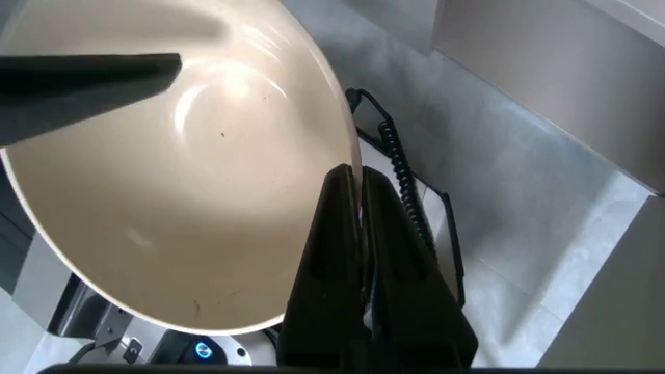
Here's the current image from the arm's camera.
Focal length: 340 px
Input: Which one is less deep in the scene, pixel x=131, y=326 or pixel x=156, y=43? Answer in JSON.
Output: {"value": "pixel x=156, y=43"}
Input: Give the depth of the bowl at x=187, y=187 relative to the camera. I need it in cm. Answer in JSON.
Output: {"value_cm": 19.4}
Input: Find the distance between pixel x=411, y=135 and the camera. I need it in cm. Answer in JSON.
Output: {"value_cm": 70.8}
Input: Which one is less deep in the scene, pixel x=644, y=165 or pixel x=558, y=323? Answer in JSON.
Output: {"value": "pixel x=644, y=165"}
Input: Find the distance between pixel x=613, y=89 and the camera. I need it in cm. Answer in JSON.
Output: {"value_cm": 51.3}
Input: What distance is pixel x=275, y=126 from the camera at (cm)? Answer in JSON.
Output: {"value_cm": 17.5}
